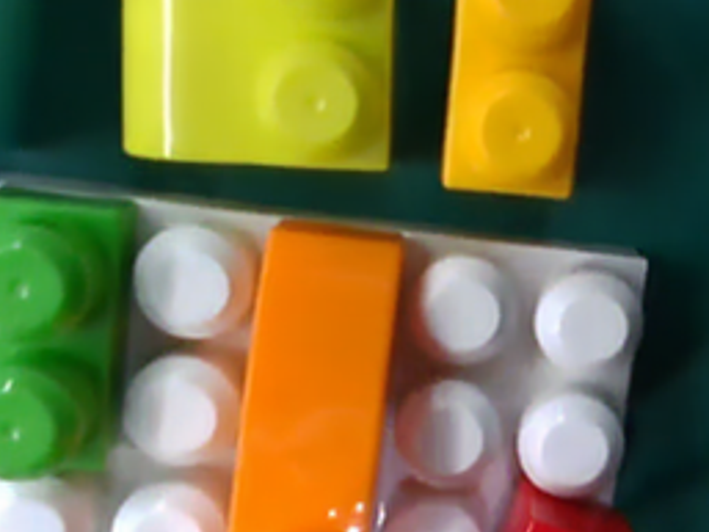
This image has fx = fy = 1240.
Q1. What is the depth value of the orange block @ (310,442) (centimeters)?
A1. 29.5 cm

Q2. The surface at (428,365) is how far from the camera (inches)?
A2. 12.4 in

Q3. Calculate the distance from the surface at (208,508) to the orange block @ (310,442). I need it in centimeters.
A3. 4.1 cm

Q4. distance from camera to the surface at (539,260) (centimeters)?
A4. 31.5 cm

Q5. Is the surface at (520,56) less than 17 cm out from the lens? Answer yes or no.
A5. no

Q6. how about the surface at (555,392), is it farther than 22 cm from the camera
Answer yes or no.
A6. yes

